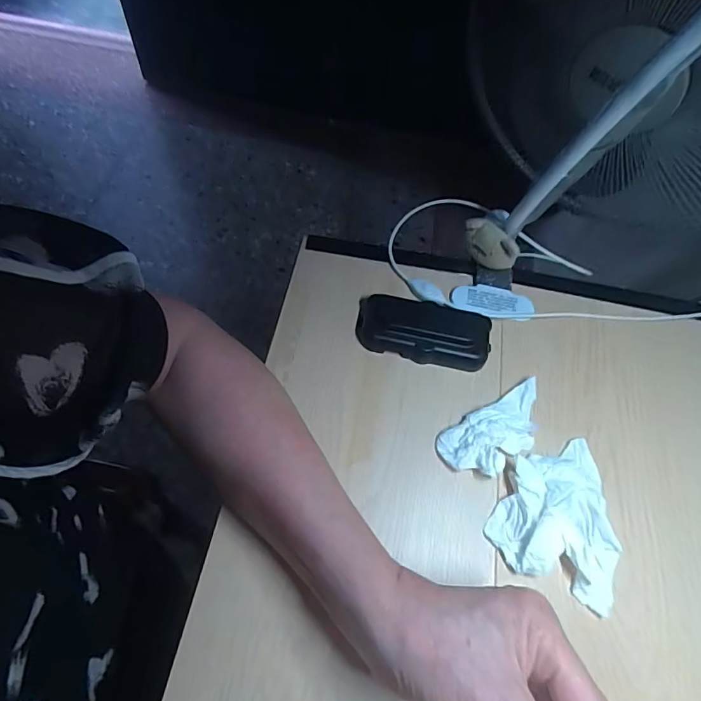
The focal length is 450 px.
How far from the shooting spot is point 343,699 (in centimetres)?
28.3

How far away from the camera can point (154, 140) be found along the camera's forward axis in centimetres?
136.7

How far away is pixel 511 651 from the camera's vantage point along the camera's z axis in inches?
9.02

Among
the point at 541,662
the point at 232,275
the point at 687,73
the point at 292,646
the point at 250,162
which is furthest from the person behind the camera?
the point at 250,162

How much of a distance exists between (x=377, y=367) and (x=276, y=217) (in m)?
1.004

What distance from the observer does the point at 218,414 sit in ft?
0.928

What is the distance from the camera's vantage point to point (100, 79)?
56.69 inches

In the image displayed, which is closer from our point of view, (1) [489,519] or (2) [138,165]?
(1) [489,519]

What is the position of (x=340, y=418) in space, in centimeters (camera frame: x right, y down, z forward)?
(-0.8, 5.4, 36.6)

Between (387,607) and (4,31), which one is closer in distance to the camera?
(387,607)

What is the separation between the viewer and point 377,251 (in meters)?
0.430

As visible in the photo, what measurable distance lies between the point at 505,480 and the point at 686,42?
28.1cm

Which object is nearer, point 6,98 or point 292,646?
point 292,646

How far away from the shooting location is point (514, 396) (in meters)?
0.371

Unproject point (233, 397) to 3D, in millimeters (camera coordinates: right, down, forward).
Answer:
(-76, 30, 287)

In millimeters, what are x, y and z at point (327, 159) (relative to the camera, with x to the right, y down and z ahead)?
(-78, -644, 1475)

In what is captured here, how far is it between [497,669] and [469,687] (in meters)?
0.015

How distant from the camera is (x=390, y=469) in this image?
1.138ft

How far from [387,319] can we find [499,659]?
0.781 ft

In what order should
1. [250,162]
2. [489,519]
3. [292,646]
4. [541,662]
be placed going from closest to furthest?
1. [541,662]
2. [292,646]
3. [489,519]
4. [250,162]

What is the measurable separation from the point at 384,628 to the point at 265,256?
1146mm

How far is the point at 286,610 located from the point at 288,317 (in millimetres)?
221

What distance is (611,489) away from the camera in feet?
1.151
